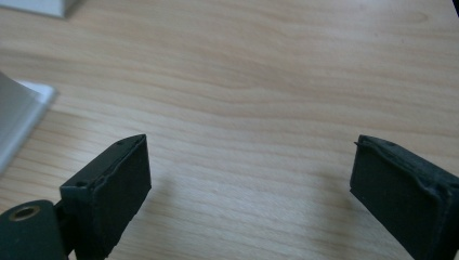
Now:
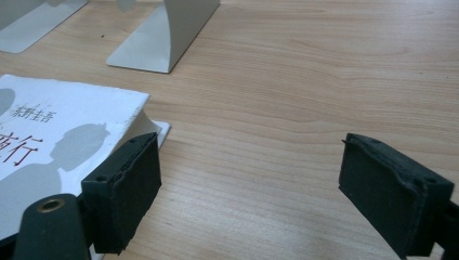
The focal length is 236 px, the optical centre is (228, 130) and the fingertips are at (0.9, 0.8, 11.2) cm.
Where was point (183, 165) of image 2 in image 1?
[70, 147]
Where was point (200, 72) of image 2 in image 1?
[110, 19]
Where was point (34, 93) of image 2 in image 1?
out of view
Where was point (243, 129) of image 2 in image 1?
[157, 97]
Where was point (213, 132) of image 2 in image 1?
[118, 101]
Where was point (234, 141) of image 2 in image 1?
[144, 113]
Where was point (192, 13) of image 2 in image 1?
out of view
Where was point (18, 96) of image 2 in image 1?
out of view
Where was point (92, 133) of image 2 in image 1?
out of view
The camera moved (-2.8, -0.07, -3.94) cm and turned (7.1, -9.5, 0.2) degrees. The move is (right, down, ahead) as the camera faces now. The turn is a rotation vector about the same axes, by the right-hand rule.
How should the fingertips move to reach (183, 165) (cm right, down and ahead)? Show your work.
Match in image 1: (70, 147)
Lens distortion: small
Without the rotation = (70, 147) rotated by (-7.1, 9.5, -0.2) degrees = (120, 174)
Disparity in x = 120 − 183 = -63 px
Pixels from centre = 120 − 228 = -108 px
Depth = (focal length × move right − pixels from centre × move ahead) ÷ disparity = (236 × (-2.8) − (-108) × (-3.94)) ÷ (-63) = (-660.8 − 425.52) ÷ (-63) = -1086.32 ÷ (-63) = 17.2 cm
Right of the camera = (x − centre x) × depth ÷ focal length = (183 − 228) × 17.2 ÷ 236 = -3.3 cm
Down from the camera = (y − centre y) × depth ÷ focal length = (165 − 130) × 17.2 ÷ 236 = 2.6 cm
Offset = (right, down, depth) − fingertips = (-3.3, 2.6, 17.2) − (0.9, 0.8, 11.2) = (-4.2, 1.8, 6.0) cm
Is that point where the fingertips would close? no
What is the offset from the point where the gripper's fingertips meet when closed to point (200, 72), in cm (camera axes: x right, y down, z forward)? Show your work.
Match in image 1: (110, 19)
Lens distortion: small
Without the rotation = (110, 19) rotated by (-7.1, 9.5, -0.2) degrees = (159, 59)
Disparity in x = 159 − 200 = -41 px
Pixels from centre = 159 − 228 = -69 px
Depth = (focal length × move right − pixels from centre × move ahead) ÷ disparity = (236 × (-2.8) − (-69) × (-3.94)) ÷ (-41) = (-660.8 − 271.86) ÷ (-41) = -932.66 ÷ (-41) = 22.7 cm
Right of the camera = (x − centre x) × depth ÷ focal length = (200 − 228) × 22.7 ÷ 236 = -2.7 cm
Down from the camera = (y − centre y) × depth ÷ focal length = (72 − 130) × 22.7 ÷ 236 = -5.6 cm
Offset = (right, down, depth) − fingertips = (-2.7, -5.6, 22.7) − (0.9, 0.8, 11.2) = (-3.6, -6.4, 11.5) cm
Is that point where the fingertips would close? no
